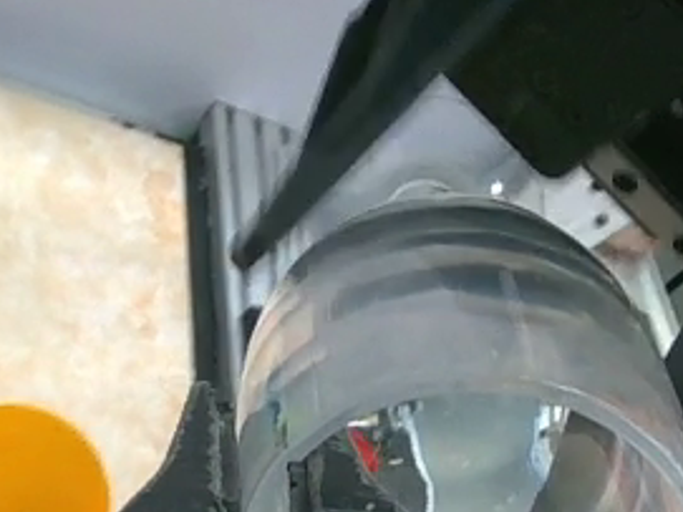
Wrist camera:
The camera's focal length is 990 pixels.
depth from camera for point (553, 442) Answer: 16.0 centimeters
Is point (31, 157) more distant from the camera than 150 centimeters? Answer yes or no. Answer: No
Of point (192, 480) and point (613, 326), which one is farther from the camera? Answer: Point (613, 326)
depth of point (207, 437) Answer: 12.1 centimeters
From the camera, how far is point (46, 377)? Answer: 63.7 centimeters
Estimate depth: point (349, 81). Answer: 21.4 centimeters
If I drew a straight line from point (553, 442) to point (46, 377), how long would it be? Answer: 53.2 centimeters
